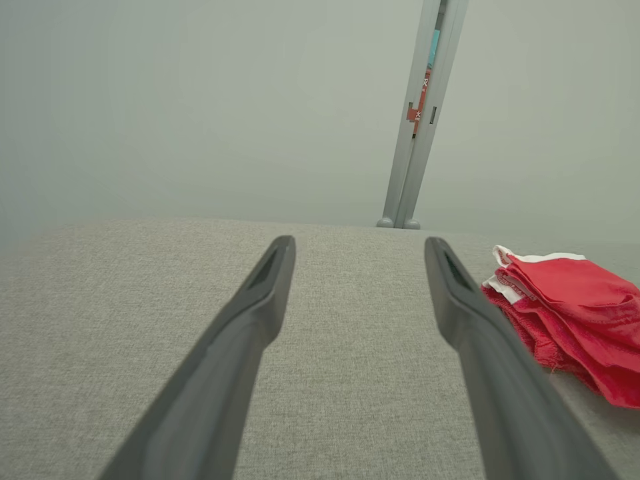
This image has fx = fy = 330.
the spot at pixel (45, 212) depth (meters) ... 0.736
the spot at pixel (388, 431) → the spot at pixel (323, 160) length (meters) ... 0.568
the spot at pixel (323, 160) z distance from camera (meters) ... 0.689
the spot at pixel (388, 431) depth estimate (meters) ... 0.202
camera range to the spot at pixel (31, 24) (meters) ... 0.556
